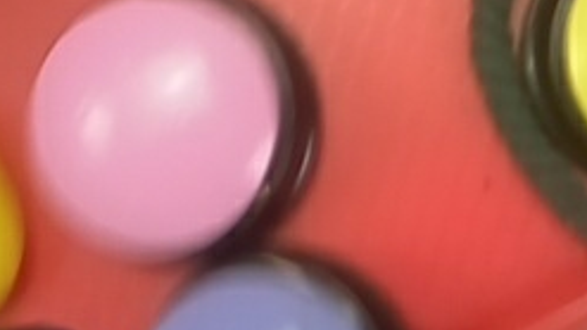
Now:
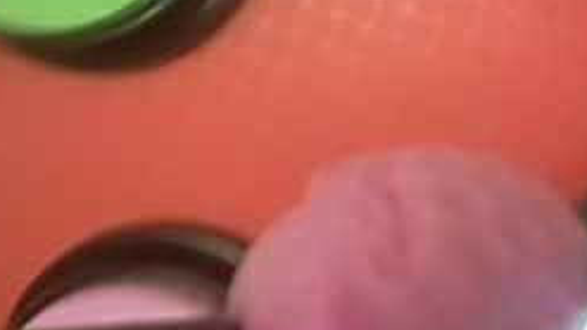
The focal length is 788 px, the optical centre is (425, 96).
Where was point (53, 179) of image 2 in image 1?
out of view
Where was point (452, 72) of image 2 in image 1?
out of view
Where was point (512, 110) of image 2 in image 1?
out of view
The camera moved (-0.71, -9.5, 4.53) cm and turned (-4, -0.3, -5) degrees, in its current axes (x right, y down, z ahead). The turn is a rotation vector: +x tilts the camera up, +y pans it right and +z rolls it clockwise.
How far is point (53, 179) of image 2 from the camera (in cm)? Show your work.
In image 1: out of view, so can't triangulate
Estimated depth ≈ 20.4 cm
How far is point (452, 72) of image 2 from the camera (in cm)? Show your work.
In image 1: out of view, so can't triangulate
Estimated depth ≈ 20.3 cm
